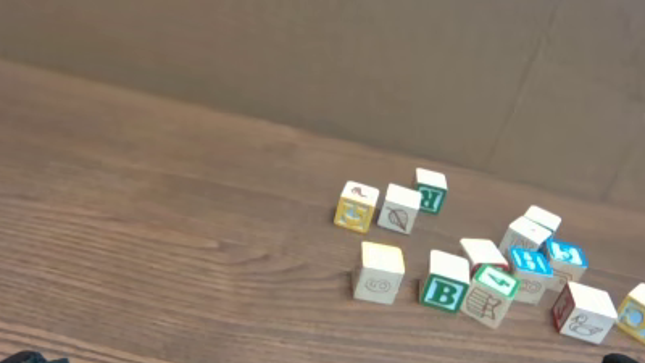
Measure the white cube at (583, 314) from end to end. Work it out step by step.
Physical size ≈ 4.0 cm
Opposite edges: (576, 338), (592, 287)
Size in the image = √((592 - 576)² + (338 - 287)²) = 53 px
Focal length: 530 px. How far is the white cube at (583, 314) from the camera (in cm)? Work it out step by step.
Distance from the camera = focal length × physical size / size in the image = 530 × 4.0 / 53 = 40.0 cm
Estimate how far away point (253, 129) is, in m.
0.600
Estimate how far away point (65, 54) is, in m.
0.667
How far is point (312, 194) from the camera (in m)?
0.498
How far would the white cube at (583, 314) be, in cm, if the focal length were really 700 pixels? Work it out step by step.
Distance from the camera = focal length × physical size / size in the image = 700 × 4.0 / 53 = 52.8 cm
